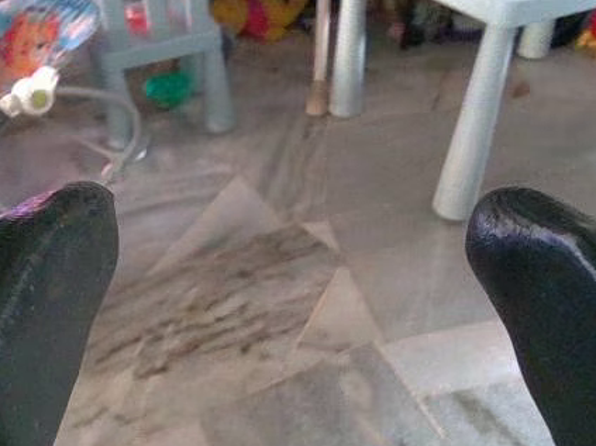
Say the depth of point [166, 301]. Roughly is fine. 1032mm
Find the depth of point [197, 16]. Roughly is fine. 1198mm
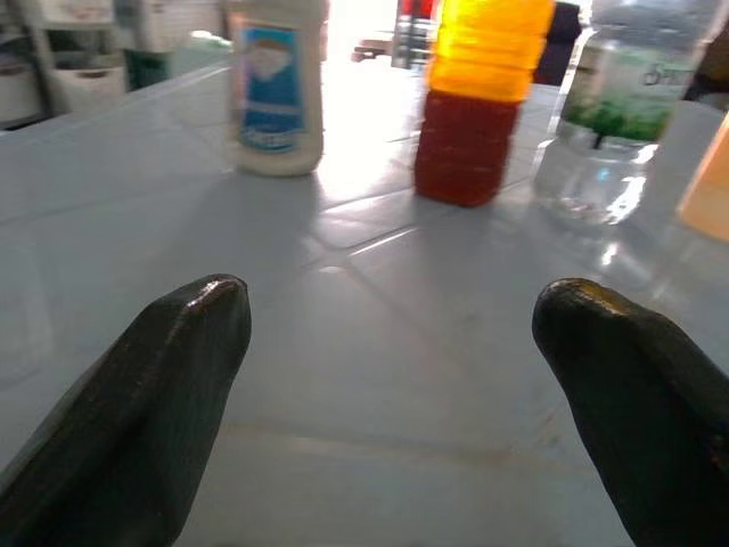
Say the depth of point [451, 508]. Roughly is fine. 113mm
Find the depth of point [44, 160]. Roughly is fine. 270mm
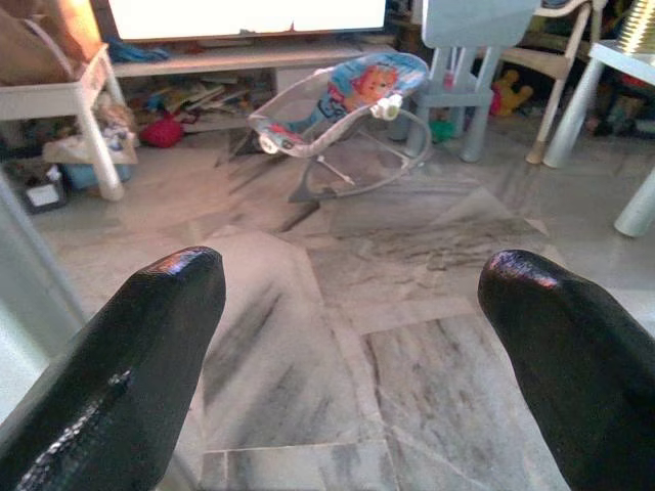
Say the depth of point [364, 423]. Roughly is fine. 845mm
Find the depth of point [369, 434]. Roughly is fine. 832mm
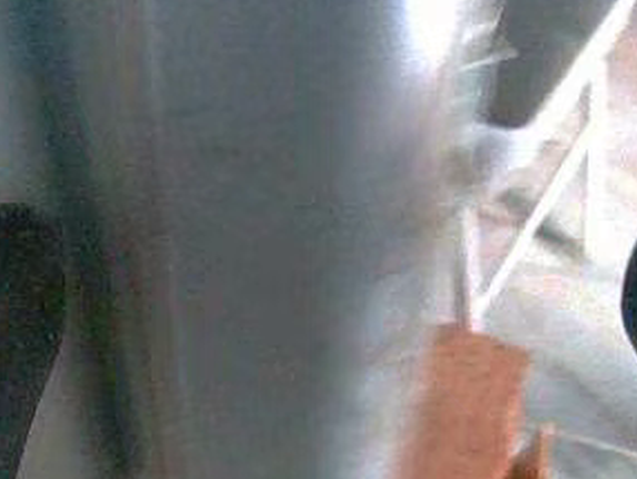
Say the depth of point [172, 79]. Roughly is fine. 82mm
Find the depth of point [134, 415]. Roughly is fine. 119mm
